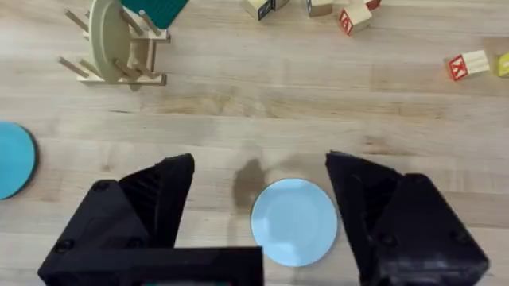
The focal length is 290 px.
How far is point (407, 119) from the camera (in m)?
0.41
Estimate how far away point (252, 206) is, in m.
0.40
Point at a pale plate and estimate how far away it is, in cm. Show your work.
Location: (296, 221)
Opposite edges: (294, 179), (294, 266)
Apparent span = 266 − 179 = 87 px
Real span ≈ 11.4 cm
Depth = focal length × real span ÷ apparent span = 290 × 11.4 ÷ 87 = 38.0 cm
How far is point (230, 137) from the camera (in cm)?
41.8
